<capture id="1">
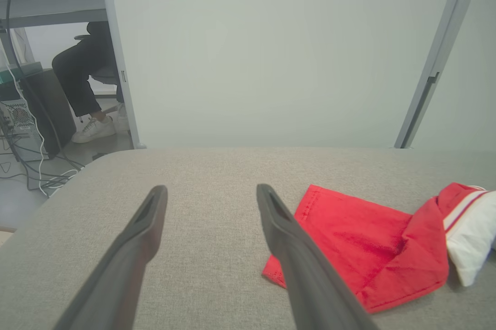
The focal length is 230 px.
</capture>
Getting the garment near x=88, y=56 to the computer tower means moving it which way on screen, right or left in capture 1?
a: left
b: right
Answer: a
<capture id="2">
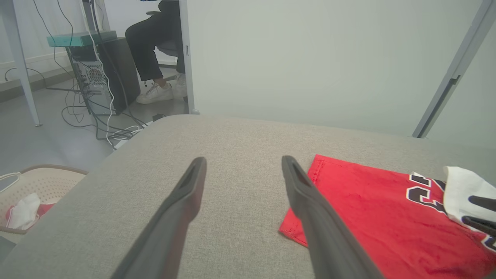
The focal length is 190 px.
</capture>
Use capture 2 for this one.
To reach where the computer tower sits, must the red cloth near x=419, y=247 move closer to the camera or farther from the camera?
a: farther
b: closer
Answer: a
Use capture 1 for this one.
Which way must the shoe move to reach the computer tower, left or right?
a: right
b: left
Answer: b
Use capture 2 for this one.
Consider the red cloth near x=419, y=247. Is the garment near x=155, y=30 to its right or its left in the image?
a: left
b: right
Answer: a
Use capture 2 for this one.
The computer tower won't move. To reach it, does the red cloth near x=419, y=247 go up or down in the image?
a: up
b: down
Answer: a
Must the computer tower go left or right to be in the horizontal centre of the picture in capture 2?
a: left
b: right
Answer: b
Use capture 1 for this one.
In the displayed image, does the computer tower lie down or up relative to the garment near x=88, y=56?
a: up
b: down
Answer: b
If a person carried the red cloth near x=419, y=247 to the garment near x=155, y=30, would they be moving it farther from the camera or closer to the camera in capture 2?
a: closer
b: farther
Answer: b
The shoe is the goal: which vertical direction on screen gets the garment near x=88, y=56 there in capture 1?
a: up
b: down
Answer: b
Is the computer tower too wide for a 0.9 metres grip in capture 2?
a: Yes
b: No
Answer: b
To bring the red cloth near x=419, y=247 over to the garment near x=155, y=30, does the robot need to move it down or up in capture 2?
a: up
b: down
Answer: a
